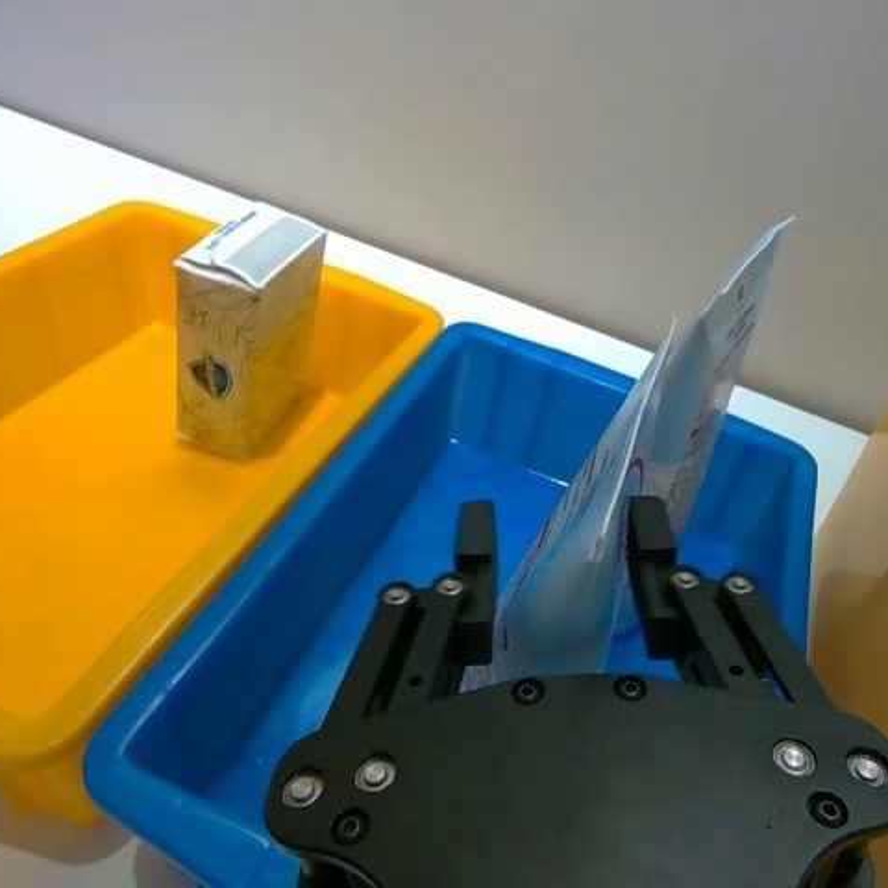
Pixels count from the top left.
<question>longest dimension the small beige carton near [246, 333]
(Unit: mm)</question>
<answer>About 113 millimeters</answer>
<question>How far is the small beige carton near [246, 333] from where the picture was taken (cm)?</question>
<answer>About 27.6 centimeters</answer>
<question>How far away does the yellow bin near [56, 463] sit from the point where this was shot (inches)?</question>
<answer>About 12.1 inches</answer>
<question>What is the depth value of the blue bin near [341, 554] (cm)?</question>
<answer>About 27.3 centimeters</answer>
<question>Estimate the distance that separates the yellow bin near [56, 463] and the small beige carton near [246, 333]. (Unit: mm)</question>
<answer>About 112 millimeters</answer>
